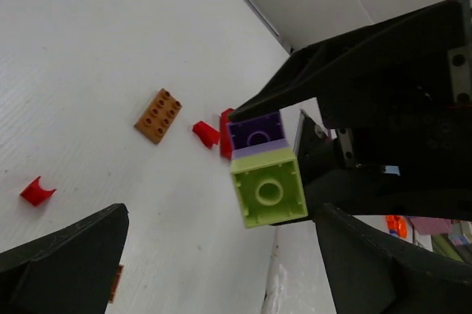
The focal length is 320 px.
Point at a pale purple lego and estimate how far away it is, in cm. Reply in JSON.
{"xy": [263, 129], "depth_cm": 18.5}
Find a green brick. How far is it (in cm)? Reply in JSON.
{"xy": [266, 177], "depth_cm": 15.3}
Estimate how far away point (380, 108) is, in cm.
19.6
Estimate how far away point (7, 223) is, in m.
0.24
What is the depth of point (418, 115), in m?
0.18
